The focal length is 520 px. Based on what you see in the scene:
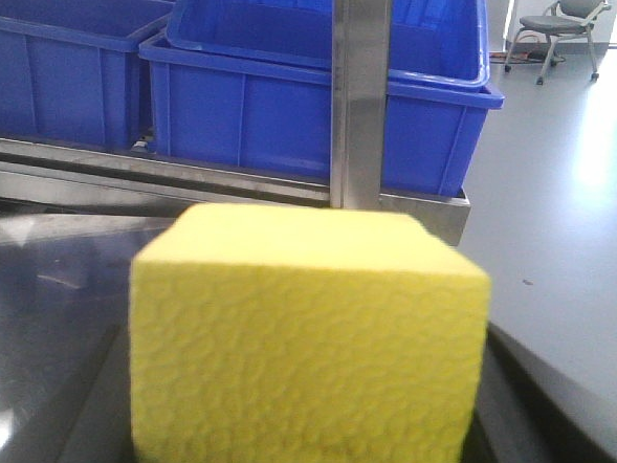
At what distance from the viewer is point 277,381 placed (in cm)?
8.4

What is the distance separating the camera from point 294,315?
0.262 feet

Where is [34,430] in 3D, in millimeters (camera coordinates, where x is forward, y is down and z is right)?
(79, 30, -41)

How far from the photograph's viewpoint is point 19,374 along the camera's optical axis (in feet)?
1.46

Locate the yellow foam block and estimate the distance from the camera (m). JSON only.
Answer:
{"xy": [309, 350], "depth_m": 0.082}

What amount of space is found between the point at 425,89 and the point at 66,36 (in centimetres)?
47.3

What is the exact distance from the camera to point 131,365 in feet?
0.27

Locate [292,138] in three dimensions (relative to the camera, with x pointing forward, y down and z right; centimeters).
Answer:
(71.9, -13.0, -2.2)

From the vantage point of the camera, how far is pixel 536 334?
1.66m

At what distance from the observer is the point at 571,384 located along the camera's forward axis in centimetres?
9.0

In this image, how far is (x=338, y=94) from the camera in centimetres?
61.1

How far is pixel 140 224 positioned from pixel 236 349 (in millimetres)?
631

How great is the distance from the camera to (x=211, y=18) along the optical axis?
891mm

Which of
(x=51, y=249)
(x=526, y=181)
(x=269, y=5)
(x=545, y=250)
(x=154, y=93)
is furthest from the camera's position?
(x=526, y=181)

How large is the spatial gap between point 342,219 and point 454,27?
35.60 inches

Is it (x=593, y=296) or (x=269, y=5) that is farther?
(x=593, y=296)

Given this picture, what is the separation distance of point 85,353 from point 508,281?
1.74 metres

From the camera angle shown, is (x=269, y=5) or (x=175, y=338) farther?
(x=269, y=5)
